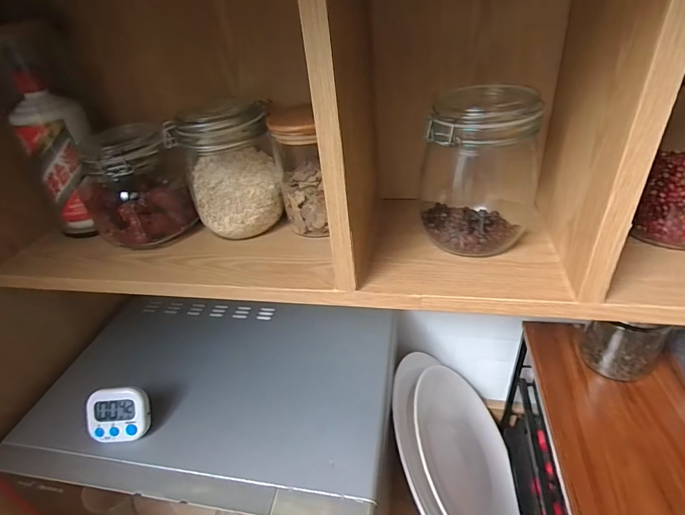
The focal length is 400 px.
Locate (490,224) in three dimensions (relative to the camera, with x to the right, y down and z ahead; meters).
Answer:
(0.148, -0.033, 0.405)

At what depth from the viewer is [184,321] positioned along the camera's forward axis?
1.990ft

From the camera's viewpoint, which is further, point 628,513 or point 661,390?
point 661,390

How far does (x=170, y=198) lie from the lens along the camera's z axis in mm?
457

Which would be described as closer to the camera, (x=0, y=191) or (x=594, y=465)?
(x=594, y=465)

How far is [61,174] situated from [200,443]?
0.367m

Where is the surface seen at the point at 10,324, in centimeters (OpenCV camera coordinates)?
(-43.8, 8.8, 52.0)

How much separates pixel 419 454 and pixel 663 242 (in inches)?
13.70

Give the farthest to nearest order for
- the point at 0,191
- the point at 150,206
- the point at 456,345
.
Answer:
the point at 456,345, the point at 0,191, the point at 150,206

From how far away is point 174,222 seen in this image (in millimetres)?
473

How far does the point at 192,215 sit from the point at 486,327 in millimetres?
465

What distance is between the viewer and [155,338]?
589mm

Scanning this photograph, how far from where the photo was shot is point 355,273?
1.171ft

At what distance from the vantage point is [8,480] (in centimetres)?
44.6

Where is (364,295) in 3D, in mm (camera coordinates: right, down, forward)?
(20, 34, 362)

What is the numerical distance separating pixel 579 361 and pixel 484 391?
231mm

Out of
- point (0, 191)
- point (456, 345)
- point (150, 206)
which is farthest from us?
point (456, 345)

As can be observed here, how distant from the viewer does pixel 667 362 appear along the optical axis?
496mm

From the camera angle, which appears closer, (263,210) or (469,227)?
(469,227)

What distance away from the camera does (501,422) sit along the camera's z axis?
2.305 ft

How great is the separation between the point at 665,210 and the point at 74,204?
61.3 cm

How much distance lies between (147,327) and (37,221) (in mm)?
230

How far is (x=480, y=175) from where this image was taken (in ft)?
1.184
